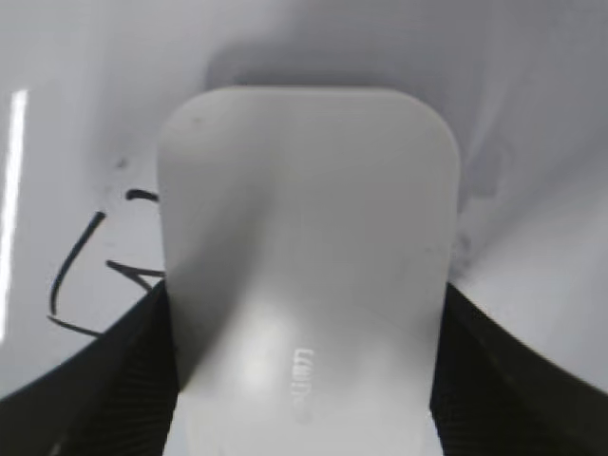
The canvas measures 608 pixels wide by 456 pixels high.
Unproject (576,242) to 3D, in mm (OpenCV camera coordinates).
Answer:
(78, 9, 136)

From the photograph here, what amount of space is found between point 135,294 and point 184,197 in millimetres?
70

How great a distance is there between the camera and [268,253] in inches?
3.98

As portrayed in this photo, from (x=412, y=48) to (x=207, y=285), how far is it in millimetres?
77

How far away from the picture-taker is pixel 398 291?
10.1 cm

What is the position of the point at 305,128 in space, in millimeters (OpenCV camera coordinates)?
(0, -17, 95)

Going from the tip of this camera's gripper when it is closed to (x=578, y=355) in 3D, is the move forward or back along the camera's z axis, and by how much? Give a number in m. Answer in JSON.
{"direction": "forward", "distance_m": 0.031}

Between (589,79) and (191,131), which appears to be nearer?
(191,131)

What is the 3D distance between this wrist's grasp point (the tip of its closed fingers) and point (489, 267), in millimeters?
62

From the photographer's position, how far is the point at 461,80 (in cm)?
12.1

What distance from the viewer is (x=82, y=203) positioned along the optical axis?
14.4cm

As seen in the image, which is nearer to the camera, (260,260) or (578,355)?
(260,260)

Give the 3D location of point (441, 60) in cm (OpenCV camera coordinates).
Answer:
(3.5, -3.8, 12.0)

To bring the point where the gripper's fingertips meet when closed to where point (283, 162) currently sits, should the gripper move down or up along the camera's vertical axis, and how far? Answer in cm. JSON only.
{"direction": "up", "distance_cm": 3.5}

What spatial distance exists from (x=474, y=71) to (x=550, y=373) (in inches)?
3.01

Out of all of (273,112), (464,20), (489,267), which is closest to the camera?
(273,112)

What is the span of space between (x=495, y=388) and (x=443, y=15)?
87 mm

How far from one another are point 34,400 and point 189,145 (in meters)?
0.05

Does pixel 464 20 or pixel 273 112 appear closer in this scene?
pixel 273 112

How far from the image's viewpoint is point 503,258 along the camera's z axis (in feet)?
0.46

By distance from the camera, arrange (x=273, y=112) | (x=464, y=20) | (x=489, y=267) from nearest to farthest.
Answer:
1. (x=273, y=112)
2. (x=464, y=20)
3. (x=489, y=267)

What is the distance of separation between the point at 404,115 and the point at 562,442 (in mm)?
60

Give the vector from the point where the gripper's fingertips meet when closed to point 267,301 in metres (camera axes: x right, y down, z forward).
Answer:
(-0.007, -0.005, -0.017)

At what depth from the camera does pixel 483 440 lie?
0.08 metres

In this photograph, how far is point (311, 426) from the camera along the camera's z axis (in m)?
0.11

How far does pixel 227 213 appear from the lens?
100mm

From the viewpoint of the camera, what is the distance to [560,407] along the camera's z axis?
2.59 inches
